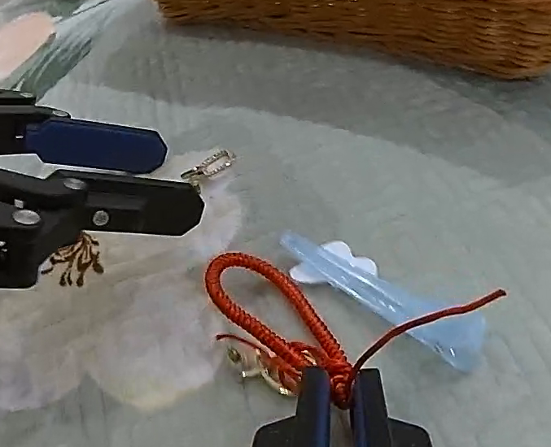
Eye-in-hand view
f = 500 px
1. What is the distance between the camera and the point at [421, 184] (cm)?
That's 18 cm.
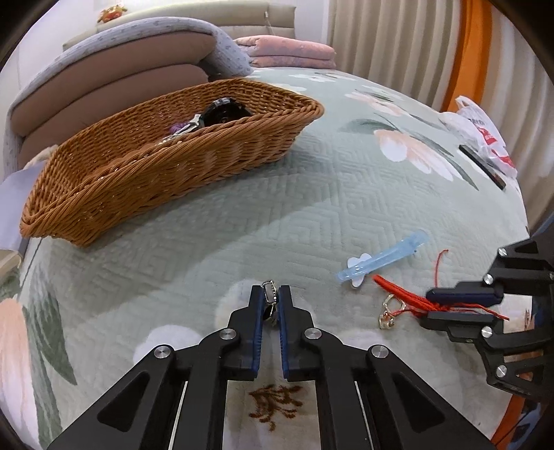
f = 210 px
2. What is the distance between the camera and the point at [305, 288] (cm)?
That's 13 cm.
